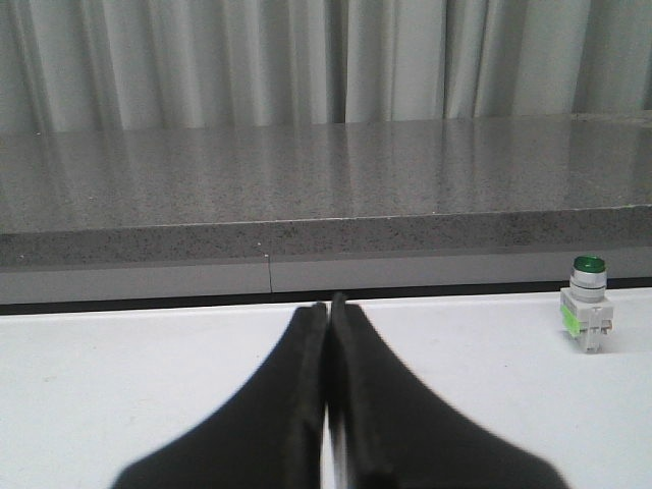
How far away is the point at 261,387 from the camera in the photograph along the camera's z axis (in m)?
0.082

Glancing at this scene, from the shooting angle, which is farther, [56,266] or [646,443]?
[56,266]

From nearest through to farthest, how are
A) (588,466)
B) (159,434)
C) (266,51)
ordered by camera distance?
(588,466) < (159,434) < (266,51)

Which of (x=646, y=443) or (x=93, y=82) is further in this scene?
(x=93, y=82)

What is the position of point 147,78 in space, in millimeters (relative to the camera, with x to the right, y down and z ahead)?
(-391, -311, 1095)

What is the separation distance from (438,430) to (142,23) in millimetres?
1152

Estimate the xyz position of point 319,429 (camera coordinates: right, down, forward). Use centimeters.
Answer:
(-0.1, 3.6, 8.6)

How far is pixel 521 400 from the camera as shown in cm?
38.7

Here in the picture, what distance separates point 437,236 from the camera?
20.32 inches

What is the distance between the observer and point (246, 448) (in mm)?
64

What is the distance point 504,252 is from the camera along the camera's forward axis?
52.7 cm

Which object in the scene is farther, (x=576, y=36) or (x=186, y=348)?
(x=576, y=36)

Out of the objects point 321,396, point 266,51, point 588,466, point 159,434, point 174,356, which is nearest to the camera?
point 321,396

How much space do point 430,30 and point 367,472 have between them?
107.8 cm

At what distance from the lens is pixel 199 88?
107.2 cm

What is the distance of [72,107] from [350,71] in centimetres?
61.5

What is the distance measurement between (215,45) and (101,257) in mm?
683

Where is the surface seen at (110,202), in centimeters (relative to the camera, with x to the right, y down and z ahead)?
(-25.6, -2.3, 59.4)

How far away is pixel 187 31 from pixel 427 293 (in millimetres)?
768

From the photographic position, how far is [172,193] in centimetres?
62.2

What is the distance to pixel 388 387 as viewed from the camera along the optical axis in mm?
80

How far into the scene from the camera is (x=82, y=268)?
52.7 cm

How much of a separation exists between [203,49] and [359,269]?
72.1cm
